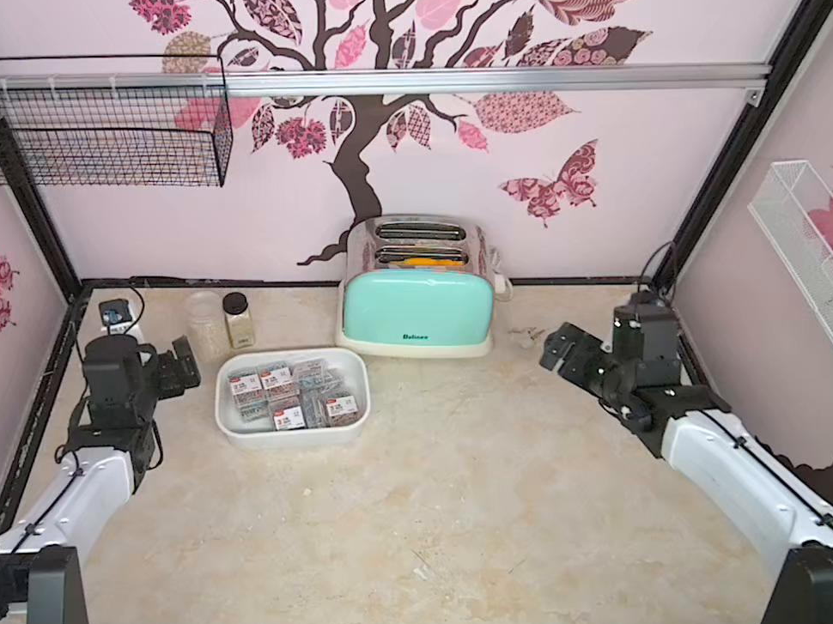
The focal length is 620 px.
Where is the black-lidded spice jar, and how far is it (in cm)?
(240, 334), 109.8 cm
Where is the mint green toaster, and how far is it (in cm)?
(419, 285), 99.5 cm
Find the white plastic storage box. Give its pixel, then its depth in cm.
(286, 397), 101.4 cm
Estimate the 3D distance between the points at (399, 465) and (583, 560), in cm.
29.3
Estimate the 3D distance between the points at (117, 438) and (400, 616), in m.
0.46
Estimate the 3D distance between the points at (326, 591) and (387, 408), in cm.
32.0
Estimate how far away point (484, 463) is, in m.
0.99
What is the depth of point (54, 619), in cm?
43.3
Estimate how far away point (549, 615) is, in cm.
83.7
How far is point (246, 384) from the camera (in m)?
1.02
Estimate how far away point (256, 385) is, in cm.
101.9
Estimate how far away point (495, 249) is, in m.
1.19
